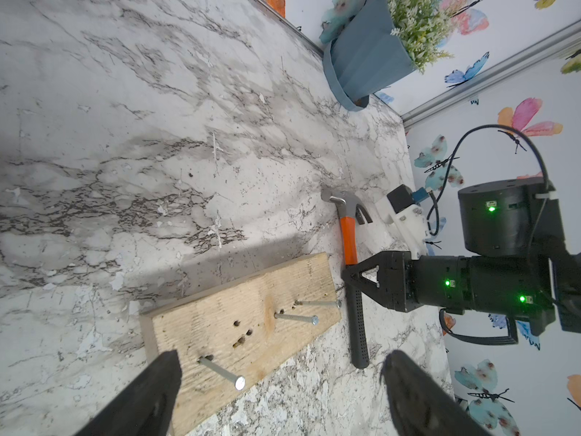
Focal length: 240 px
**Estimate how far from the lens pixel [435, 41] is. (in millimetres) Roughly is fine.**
394 mm

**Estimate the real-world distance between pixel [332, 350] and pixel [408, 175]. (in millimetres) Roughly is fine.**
500 mm

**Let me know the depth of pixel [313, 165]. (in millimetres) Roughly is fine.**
391 mm

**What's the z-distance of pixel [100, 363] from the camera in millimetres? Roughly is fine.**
168 mm

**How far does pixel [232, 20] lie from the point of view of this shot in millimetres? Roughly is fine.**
328 mm

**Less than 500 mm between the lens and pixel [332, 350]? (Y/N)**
Y

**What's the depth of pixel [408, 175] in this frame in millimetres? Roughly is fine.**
669 mm

